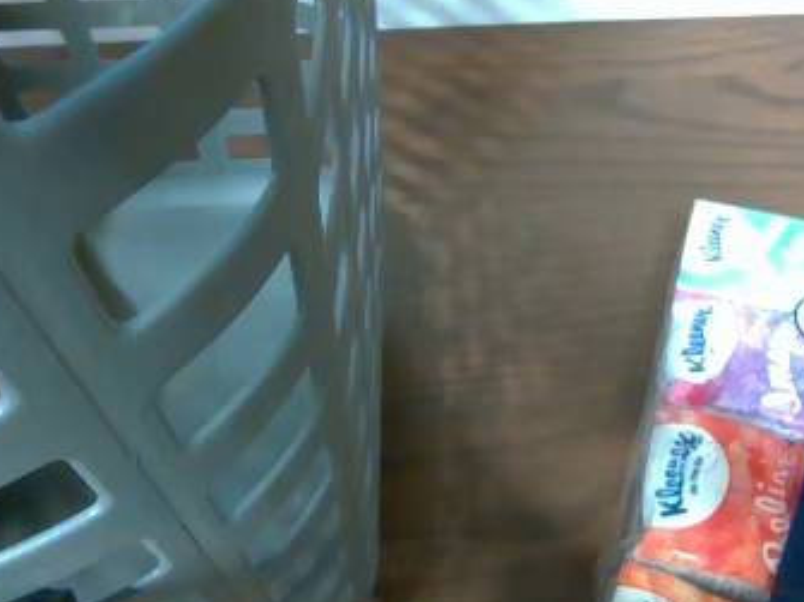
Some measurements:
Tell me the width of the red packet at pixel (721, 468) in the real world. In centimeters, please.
Probably around 4.2 centimeters.
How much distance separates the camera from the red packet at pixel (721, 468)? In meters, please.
Close to 0.224 meters.
